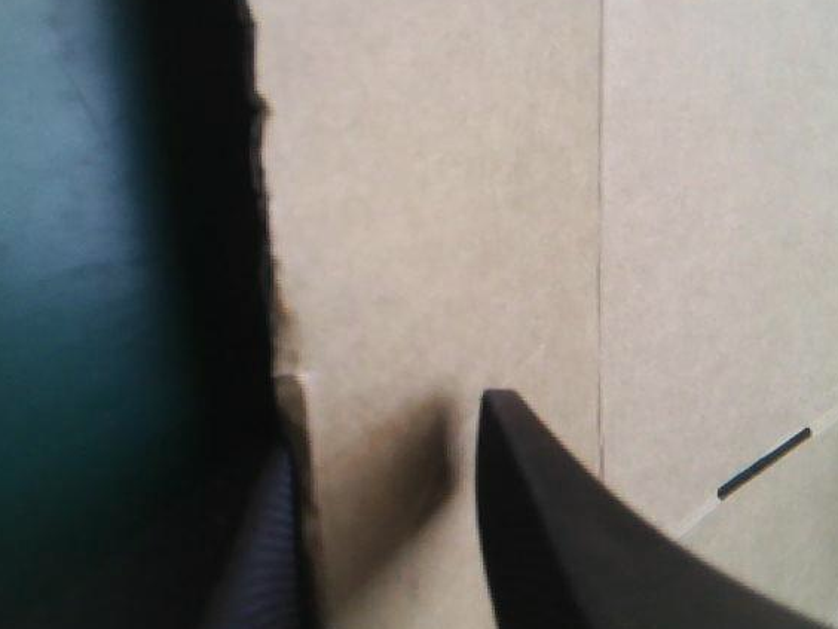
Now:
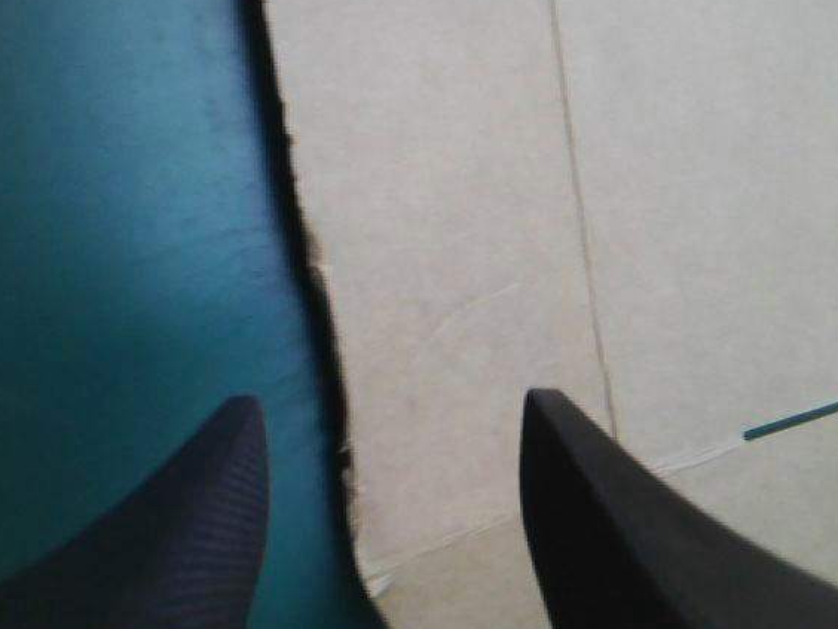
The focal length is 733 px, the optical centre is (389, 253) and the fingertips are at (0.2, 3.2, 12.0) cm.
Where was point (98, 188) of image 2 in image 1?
out of view
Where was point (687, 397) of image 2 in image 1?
[674, 457]
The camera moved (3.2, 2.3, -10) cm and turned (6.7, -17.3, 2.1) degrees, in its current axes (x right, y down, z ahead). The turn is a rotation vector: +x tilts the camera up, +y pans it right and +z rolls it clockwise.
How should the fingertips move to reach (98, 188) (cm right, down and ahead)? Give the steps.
Same point in image 1: out of view, so can't triangulate
Estimated depth ≈ 19.6 cm
Right of the camera = (x - centre x) × depth / focal length = (98 - 389) × 19.6 / 733 = -7.8 cm
Down from the camera = (y - centre y) × depth / focal length = (188 - 253) × 19.6 / 733 = -1.7 cm
From the fingertips = (right, down, depth) - fingertips = (-7.8, -1.7, 19.6) - (0.2, 3.2, 12.0) = (-8.0, -4.9, 7.6) cm
Between the fingers? no
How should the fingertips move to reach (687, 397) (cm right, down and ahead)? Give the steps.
Same point in image 1: (674, 457)
Lens distortion: small
With the camera's turn undone = (674, 457) rotated by (-6.7, 17.3, -2.1) degrees = (1007, 587)
Parallax in x = 1007 - 687 = 320 px
Pixels from centre = 1007 - 389 = 618 px
Depth = (focal length × move right - pixels from centre × move ahead) / parallax = (733 × 3.2 - 618 × (-10)) / 320 = (2345.6 - (-6180)) / 320 = 8525.6 / 320 = 26.6 cm
Right of the camera ≈ 10.7 cm
Down from the camera ≈ 5.2 cm
From the fingertips = (right, down, depth) - fingertips = (10.7, 5.2, 26.6) - (0.2, 3.2, 12.0) = (10.5, 2.0, 14.6) cm
Between the fingers? no
